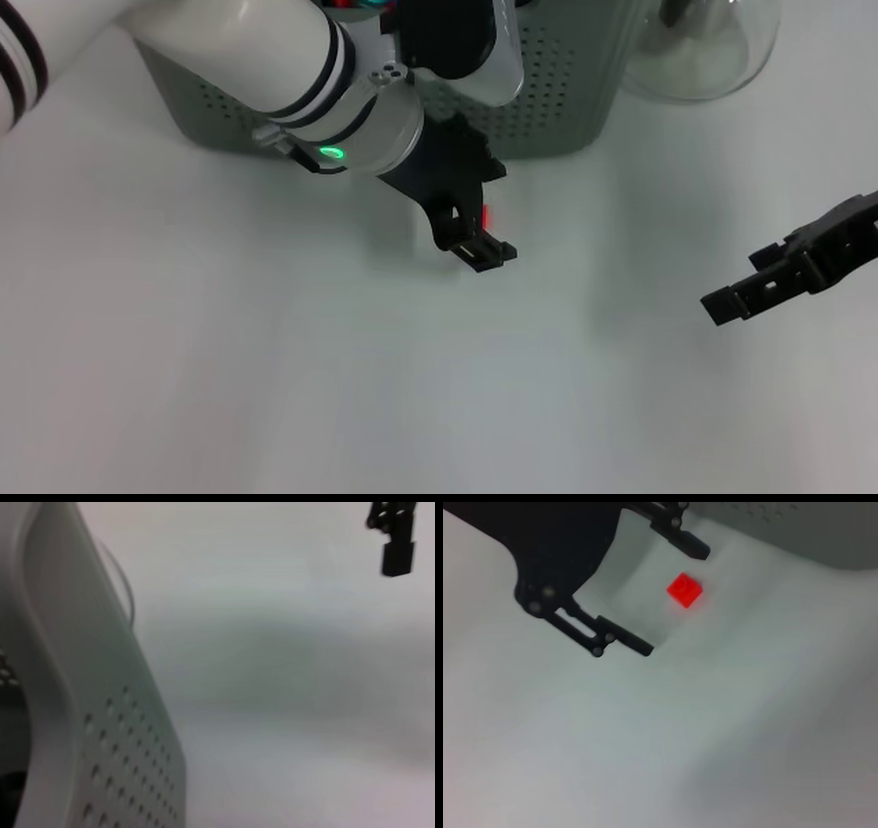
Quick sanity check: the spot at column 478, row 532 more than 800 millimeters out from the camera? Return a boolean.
false
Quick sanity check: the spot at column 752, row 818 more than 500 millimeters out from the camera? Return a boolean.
false
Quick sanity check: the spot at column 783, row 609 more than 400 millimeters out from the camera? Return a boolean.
false
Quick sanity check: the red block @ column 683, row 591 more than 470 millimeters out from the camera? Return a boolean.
false
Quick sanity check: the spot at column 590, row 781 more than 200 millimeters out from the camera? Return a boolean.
true
